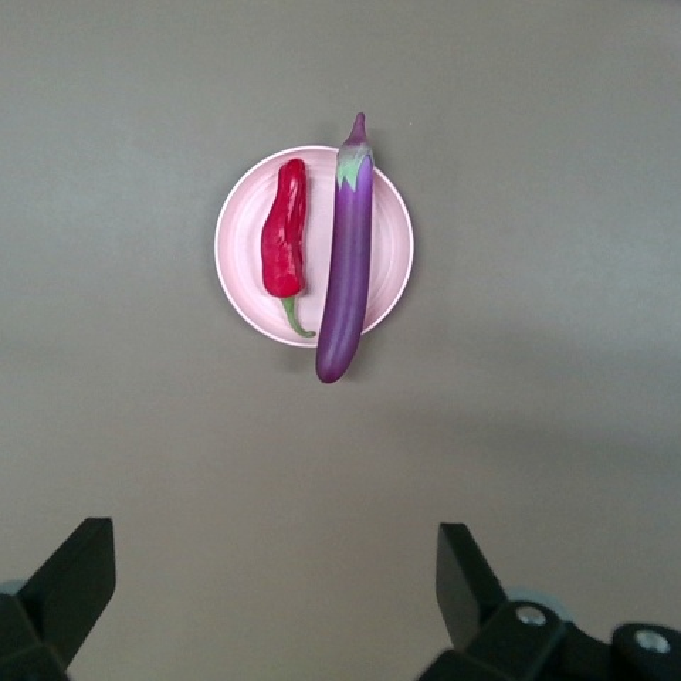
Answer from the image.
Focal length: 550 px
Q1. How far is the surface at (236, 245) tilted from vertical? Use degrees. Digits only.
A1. 73

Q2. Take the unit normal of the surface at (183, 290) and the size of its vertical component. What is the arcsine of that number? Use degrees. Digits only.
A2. 90

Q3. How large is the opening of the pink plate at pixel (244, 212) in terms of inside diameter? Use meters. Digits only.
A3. 0.189

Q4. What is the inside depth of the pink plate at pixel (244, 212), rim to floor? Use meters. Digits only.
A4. 0.020

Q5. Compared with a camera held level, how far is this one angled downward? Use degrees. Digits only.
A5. 83

